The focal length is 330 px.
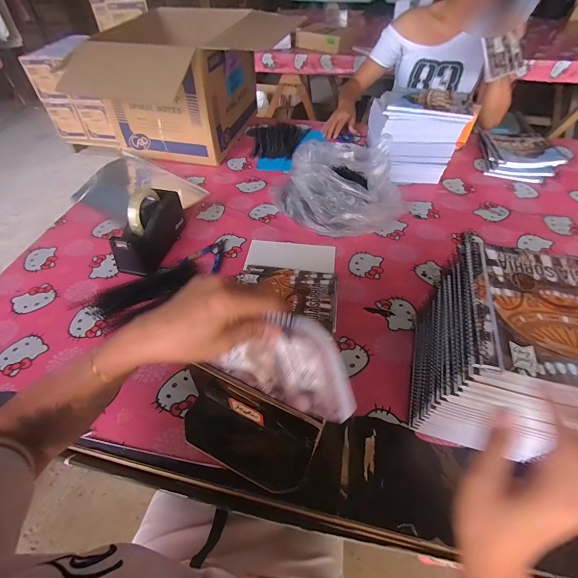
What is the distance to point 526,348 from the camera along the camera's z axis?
0.34m

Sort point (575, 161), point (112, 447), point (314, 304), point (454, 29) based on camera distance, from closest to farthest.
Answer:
1. point (112, 447)
2. point (314, 304)
3. point (575, 161)
4. point (454, 29)

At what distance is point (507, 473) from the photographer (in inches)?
9.51

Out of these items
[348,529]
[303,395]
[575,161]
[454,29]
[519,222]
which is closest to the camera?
[303,395]

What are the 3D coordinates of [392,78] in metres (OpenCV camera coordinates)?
(0.392, -0.812, 1.363)

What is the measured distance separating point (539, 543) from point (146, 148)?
4.057ft

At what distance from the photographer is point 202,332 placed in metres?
0.28

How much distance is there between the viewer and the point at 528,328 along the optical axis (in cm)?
35.7

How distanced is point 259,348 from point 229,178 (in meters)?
0.78

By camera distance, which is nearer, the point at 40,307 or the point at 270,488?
the point at 270,488

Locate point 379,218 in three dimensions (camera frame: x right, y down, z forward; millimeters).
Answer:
(194, -151, 739)

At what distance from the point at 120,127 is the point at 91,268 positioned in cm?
58.5

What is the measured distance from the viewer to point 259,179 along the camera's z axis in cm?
99.9

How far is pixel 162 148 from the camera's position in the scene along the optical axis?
105.6cm

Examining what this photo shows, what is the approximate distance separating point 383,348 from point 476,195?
611 millimetres

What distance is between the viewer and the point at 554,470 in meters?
0.23

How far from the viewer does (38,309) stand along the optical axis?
2.083 ft

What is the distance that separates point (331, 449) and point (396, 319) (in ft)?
0.92

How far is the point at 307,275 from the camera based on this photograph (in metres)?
0.70

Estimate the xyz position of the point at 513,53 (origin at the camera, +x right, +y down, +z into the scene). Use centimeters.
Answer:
(63.8, -67.0, 103.2)

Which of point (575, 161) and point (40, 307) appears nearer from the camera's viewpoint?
point (40, 307)

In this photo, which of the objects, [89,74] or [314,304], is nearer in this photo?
[314,304]

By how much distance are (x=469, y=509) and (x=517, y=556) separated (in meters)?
0.04
